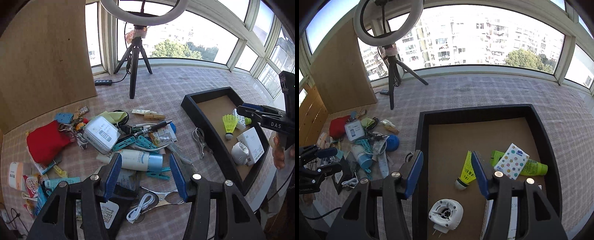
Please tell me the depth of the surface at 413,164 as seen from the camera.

About 8.8 centimeters

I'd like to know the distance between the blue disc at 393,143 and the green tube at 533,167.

About 36.5 centimeters

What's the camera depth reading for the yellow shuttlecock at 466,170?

About 21.4 centimeters

